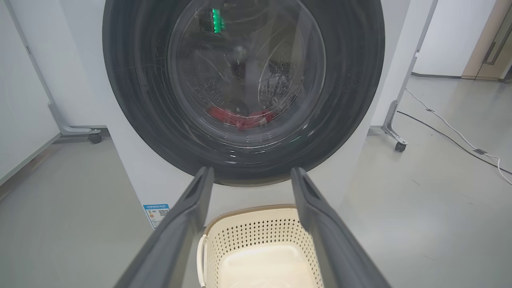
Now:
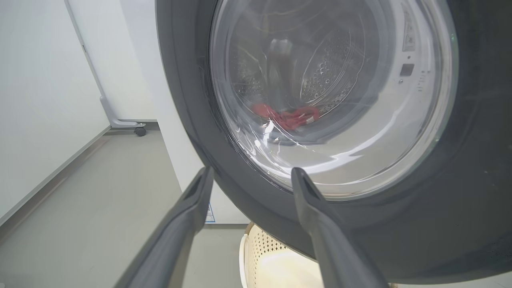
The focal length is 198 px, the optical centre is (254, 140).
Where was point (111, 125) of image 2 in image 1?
[61, 132]
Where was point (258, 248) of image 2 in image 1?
[220, 248]
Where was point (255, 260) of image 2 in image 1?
[216, 260]
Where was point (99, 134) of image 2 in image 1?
[47, 142]
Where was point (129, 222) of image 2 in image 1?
[82, 235]
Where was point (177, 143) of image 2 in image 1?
[130, 149]
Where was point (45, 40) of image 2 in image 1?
out of view
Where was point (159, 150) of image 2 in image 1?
[117, 158]
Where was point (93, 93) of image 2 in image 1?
[39, 98]
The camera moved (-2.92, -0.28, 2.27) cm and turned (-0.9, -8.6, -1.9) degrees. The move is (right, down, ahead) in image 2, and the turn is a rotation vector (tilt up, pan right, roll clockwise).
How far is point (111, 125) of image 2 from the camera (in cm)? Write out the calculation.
Match in image 1: (61, 132)
Lens distortion: too large to triangulate
Depth by eye: about 101.0 cm
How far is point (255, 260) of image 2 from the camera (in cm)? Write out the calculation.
Match in image 1: (216, 260)
Lens distortion: small
Without the rotation = (216, 260) rotated by (0.9, 8.6, 1.9) degrees = (243, 253)
Shift in x = 243 - 255 = -12 px
Pixels from centre = 243 - 254 = -11 px
Depth = (focal length * move right - pixels from centre * move ahead) / shift = (198 * (-2.92) - (-11) * 2.27) / (-12) = (-578.16 - (-24.97)) / (-12) = -553.19 / (-12) = 46.1 cm
